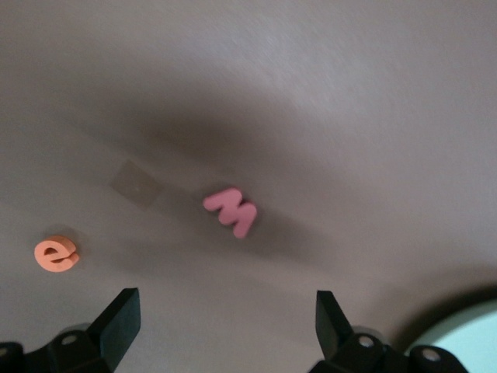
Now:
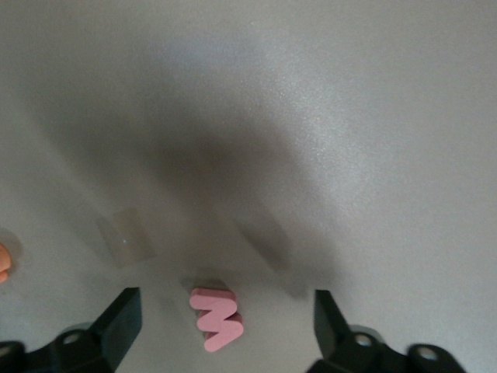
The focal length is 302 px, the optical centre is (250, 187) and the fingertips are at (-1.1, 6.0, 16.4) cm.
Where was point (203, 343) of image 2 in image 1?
[232, 232]
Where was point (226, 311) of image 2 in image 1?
[235, 201]
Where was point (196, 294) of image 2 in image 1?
[207, 199]
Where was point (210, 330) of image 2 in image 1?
[231, 221]
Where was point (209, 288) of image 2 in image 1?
[215, 192]
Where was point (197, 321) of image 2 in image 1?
[218, 219]
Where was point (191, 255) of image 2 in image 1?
[188, 173]
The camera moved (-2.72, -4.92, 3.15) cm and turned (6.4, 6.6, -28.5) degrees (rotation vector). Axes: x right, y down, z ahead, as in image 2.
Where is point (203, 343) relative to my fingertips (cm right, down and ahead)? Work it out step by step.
Same point in image 1: (232, 232)
Lens distortion: small
Without the rotation = (232, 232) rotated by (-6.4, -6.6, 28.5) degrees = (169, 244)
Disparity in y = 244 − 343 = -99 px
Pixels from centre = 244 − 187 = 57 px
Depth = (focal length × move down − pixels from centre × move ahead) / disparity = (302 × (-4.92) − 57 × 3.15) / (-99) = (-1485.84 − 179.55) / (-99) = -1665.39 / (-99) = 16.8 cm
Right of the camera = (x − centre x) × depth / focal length = (203 − 250) × 16.8 / 302 = -2.6 cm
Down from the camera = (y − centre y) × depth / focal length = (343 − 187) × 16.8 / 302 = 8.7 cm
Offset = (right, down, depth) − fingertips = (-2.6, 8.7, 16.8) − (-1.1, 6.0, 16.4) = (-1.5, 2.7, 0.4) cm
If I closed now, would that point be between the fingertips? no
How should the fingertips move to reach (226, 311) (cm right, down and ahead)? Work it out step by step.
Same point in image 1: (235, 201)
Lens distortion: small
Without the rotation = (235, 201) rotated by (-6.4, -6.6, 28.5) degrees = (187, 216)
Disparity in y = 216 − 311 = -95 px
Pixels from centre = 216 − 187 = 29 px
Depth = (focal length × move down − pixels from centre × move ahead) / disparity = (302 × (-4.92) − 29 × 3.15) / (-95) = (-1485.84 − 91.35) / (-95) = -1577.19 / (-95) = 16.6 cm
Right of the camera = (x − centre x) × depth / focal length = (226 − 250) × 16.6 / 302 = -1.3 cm
Down from the camera = (y − centre y) × depth / focal length = (311 − 187) × 16.6 / 302 = 6.8 cm
Offset = (right, down, depth) − fingertips = (-1.3, 6.8, 16.6) − (-1.1, 6.0, 16.4) = (-0.2, 0.8, 0.2) cm
If I closed now, would that point be between the fingertips? yes
